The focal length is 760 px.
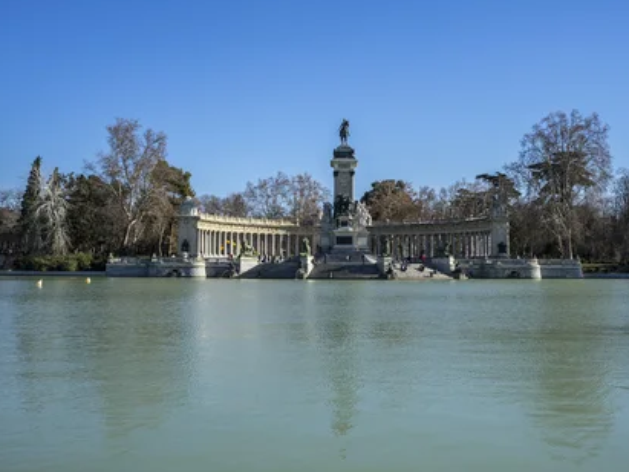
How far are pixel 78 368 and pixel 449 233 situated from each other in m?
66.1

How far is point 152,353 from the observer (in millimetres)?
15750

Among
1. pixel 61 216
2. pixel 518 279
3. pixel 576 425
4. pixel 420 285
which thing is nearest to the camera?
pixel 576 425

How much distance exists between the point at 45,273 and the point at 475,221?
39.2 metres

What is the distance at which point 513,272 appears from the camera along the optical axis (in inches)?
2485

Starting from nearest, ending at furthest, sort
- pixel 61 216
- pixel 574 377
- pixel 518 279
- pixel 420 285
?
1. pixel 574 377
2. pixel 420 285
3. pixel 518 279
4. pixel 61 216

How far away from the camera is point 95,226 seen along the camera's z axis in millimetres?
79154

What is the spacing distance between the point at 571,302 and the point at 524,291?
937 cm

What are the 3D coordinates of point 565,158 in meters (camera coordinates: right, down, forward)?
(21.53, -6.63, 64.83)

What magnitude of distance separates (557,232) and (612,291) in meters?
26.4

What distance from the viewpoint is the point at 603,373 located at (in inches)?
512

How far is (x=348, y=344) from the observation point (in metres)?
17.1

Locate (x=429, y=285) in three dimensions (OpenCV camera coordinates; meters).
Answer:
(7.31, 3.16, 48.52)

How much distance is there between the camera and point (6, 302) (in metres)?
31.2

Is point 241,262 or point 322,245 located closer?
point 241,262

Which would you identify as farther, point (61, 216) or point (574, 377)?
point (61, 216)

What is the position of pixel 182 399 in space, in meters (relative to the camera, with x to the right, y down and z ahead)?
(-1.87, 2.32, 11.00)

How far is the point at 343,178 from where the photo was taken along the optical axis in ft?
259

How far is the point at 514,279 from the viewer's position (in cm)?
6042

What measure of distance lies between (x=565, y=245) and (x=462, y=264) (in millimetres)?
14990

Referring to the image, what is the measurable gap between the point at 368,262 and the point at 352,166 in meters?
17.4

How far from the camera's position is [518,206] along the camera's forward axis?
68635 millimetres

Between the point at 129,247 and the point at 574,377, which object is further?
the point at 129,247
